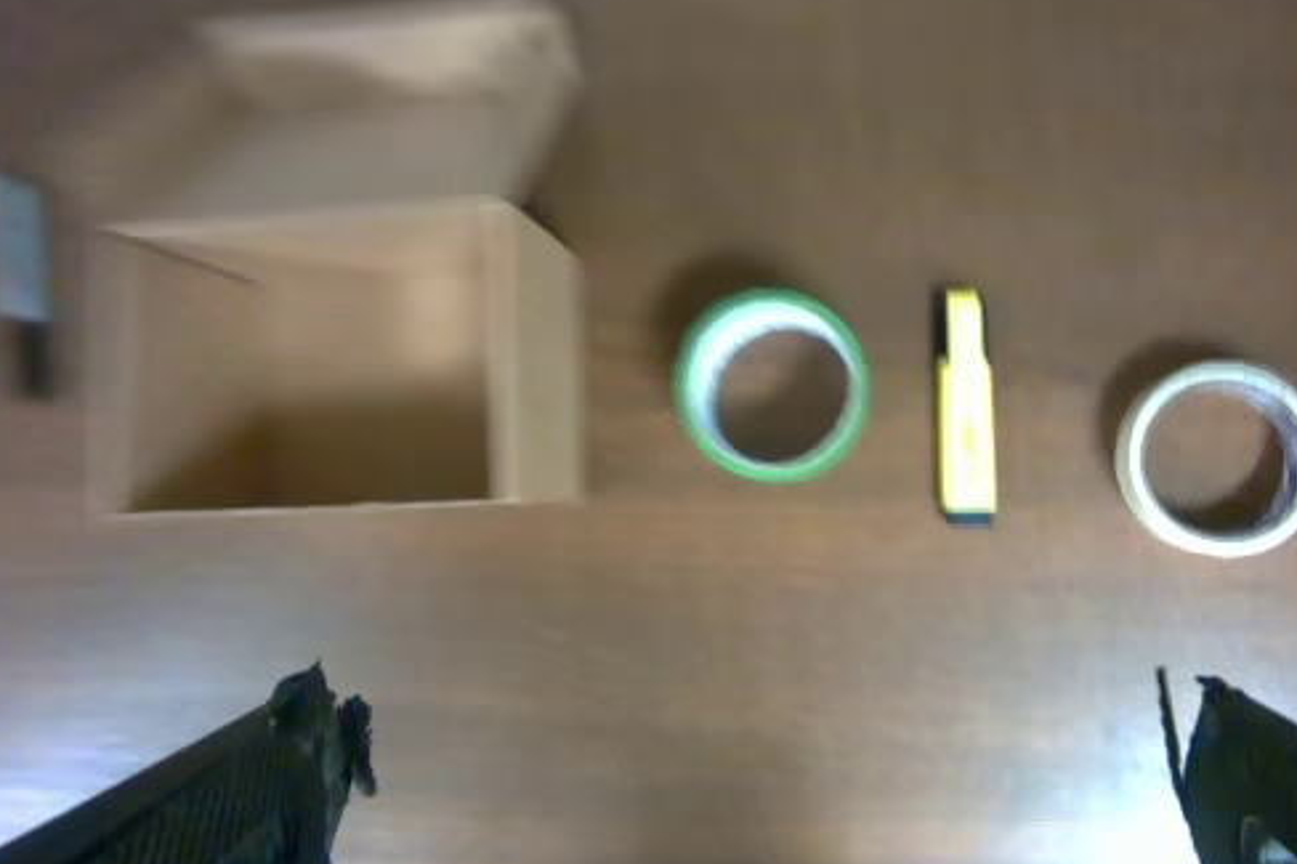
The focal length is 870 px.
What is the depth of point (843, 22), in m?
0.473
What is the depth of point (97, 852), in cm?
6.1
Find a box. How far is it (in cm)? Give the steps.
Position in the image: (336, 323)
Opposite edges: (314, 13), (334, 507)
Size in the image = √((334 - 314)² + (507 - 13)²) = 494 px
True size ≈ 27.1 cm
Distance from the camera = focal length · true size / size in the image = 870 · 27.1 / 494 = 47.7 cm
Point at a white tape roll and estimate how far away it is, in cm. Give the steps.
Position in the image: (1234, 378)
Opposite edges: (1221, 362), (1221, 556)
Size in the image = 556 - 362 = 194 px
True size ≈ 9.3 cm
Distance from the camera = focal length · true size / size in the image = 870 · 9.3 / 194 = 41.7 cm
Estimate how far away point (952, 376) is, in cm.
43.7
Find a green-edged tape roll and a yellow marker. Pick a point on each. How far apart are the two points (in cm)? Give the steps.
Green-edged tape roll: at (761, 312), depth ≈ 42.0 cm
Yellow marker: at (963, 354), depth ≈ 43.6 cm
Gap in the image plane ≈ 10.4 cm
Depth gap = 43.6 - 42.0 = 1.6 cm
Distance = √(gap in the image plane² + depth gap²) = √(10.4² + 1.6²) = 10.5 cm
